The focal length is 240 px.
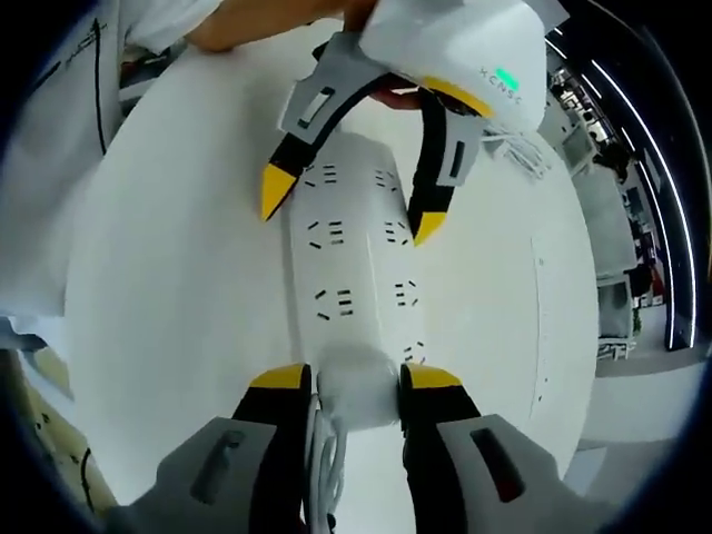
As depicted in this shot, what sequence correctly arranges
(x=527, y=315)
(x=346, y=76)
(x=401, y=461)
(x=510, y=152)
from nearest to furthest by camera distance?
1. (x=346, y=76)
2. (x=401, y=461)
3. (x=527, y=315)
4. (x=510, y=152)

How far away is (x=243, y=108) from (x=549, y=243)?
0.516 metres

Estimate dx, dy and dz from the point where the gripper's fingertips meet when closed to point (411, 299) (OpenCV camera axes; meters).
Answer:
(0.028, -0.032, 0.032)

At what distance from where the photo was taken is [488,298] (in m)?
0.232

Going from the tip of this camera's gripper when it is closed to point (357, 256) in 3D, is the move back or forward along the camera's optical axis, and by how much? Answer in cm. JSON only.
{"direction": "forward", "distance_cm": 2.0}

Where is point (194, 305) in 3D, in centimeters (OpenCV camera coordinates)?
(-11.2, 2.7, 13.5)

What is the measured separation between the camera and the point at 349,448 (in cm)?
14.8

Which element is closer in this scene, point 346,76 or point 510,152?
point 346,76

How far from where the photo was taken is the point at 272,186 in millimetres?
135

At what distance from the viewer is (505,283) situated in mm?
251

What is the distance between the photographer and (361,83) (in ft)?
0.294

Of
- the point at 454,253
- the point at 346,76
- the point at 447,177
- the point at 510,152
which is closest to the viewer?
the point at 346,76

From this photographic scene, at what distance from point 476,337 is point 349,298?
0.160 metres

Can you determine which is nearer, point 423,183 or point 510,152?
point 423,183

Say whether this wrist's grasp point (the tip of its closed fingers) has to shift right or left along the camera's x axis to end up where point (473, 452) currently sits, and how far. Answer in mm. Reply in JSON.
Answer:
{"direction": "right", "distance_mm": 19}

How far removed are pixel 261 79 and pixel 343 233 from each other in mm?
220

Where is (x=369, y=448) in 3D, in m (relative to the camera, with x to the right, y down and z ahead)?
(0.013, 0.153, 0.153)

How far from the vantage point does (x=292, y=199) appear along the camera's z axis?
0.163 meters

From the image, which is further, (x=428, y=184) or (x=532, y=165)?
(x=532, y=165)

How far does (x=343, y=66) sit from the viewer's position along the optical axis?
3.22 inches

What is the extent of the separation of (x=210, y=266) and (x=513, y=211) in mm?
384

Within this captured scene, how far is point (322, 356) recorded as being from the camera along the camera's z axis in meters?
0.134

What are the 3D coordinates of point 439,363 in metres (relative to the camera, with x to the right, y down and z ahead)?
(0.078, 0.089, 0.193)

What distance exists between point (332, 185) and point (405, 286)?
86mm

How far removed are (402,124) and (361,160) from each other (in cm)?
12.9

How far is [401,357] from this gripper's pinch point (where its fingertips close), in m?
0.026

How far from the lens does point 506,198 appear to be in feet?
0.965
